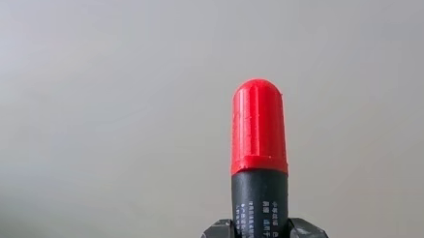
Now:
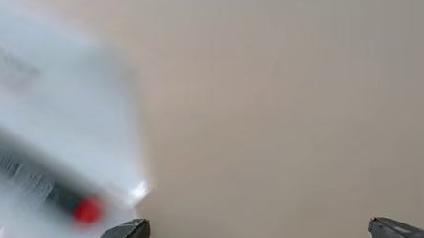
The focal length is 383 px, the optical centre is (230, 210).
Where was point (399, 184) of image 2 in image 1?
hidden
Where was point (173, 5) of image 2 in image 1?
out of view
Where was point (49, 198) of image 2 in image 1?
out of view
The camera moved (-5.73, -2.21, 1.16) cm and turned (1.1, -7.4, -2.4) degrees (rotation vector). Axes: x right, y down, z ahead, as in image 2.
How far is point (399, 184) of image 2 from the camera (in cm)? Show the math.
Match in image 1: hidden, so can't triangulate
Estimated depth ~ 22.2 cm
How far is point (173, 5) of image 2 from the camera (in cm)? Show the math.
Match in image 1: out of view, so can't triangulate
Estimated depth ~ 29.0 cm
